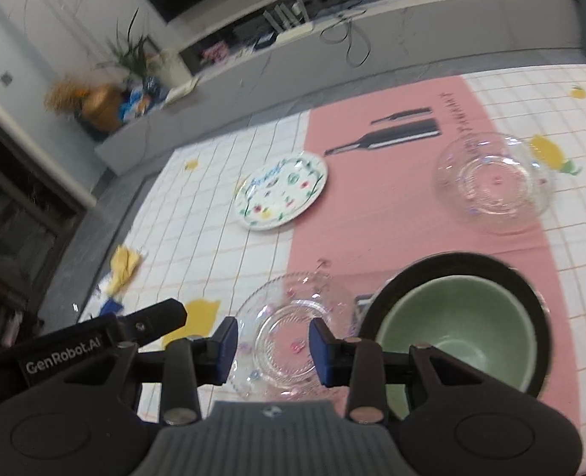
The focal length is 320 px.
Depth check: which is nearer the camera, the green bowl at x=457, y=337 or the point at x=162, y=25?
green bowl at x=457, y=337
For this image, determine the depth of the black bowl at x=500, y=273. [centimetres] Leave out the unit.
17.1
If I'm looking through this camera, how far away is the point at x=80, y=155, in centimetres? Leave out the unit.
204.7
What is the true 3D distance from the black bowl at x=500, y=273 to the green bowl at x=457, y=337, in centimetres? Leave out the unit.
5.5
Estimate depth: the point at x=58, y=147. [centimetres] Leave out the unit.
186.8
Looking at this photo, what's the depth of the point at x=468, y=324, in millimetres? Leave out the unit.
187
